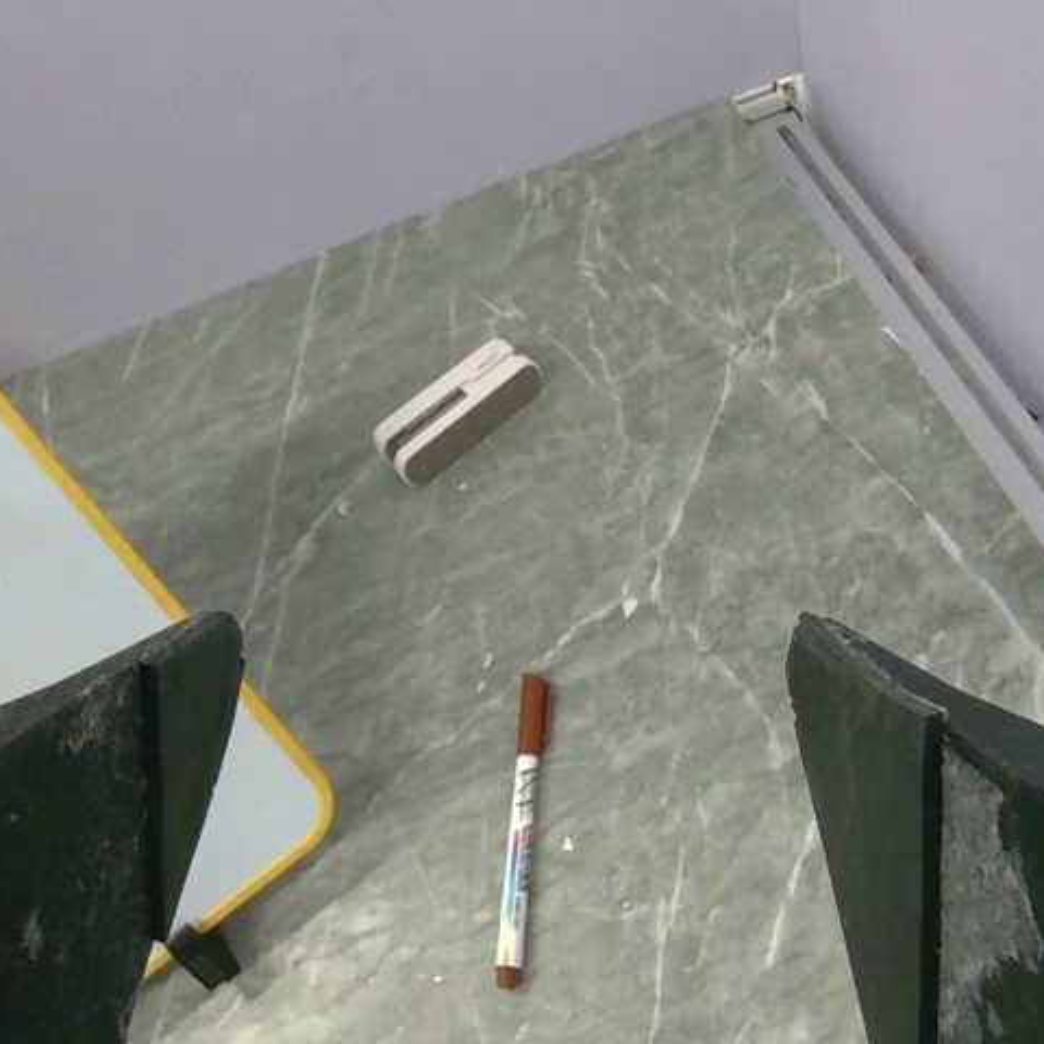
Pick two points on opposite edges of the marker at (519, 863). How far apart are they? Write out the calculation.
Physical span ≈ 14.0 cm
Edges: (508, 988), (538, 674)
Span in pixels = √((538 − 508)² + (988 − 674)²) = 315 px
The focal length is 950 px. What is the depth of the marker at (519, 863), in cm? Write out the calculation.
Distance from the camera = focal length × physical span ÷ span in pixels = 950 × 14.0 ÷ 315 = 42.2 cm
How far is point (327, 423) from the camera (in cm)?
61.7
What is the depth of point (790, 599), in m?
0.466
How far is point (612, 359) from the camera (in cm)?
58.5
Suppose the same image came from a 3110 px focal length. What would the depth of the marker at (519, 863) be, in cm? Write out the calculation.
Distance from the camera = focal length × physical span ÷ span in pixels = 3110 × 14.0 ÷ 315 = 138.2 cm
